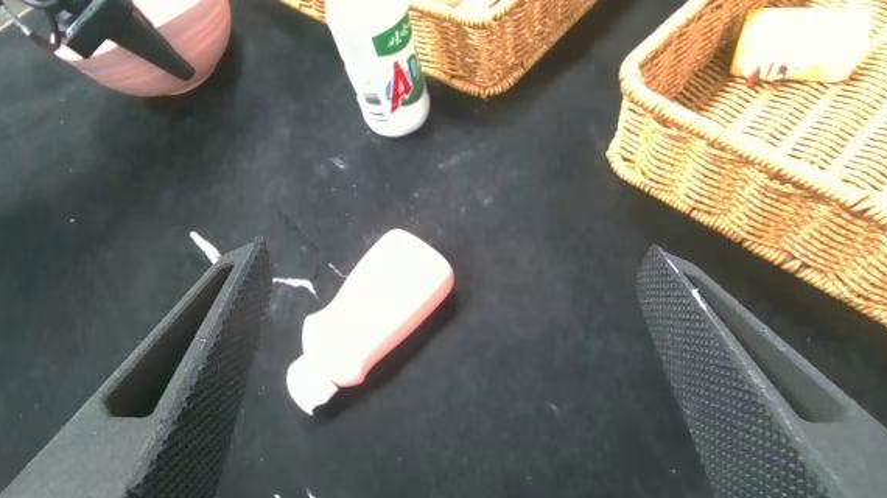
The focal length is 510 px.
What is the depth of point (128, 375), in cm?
8.4
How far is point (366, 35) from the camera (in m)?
0.308
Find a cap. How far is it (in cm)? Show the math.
Position in the image: (312, 386)
Opposite edges: (293, 362), (325, 402)
Size in pixels = √((325 - 293)² + (402 - 362)²) = 51 px
Actual size ≈ 3.0 cm
Distance from the camera = focal length × actual size / size in pixels = 510 × 3.0 / 51 = 30.0 cm
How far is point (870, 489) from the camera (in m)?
0.064
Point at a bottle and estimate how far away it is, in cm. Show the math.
Position in the image: (386, 83)
Opposite edges: (347, 72), (415, 57)
Size in pixels = √((415 - 347)² + (72 - 57)²) = 70 px
Actual size ≈ 4.6 cm
Distance from the camera = focal length × actual size / size in pixels = 510 × 4.6 / 70 = 33.5 cm
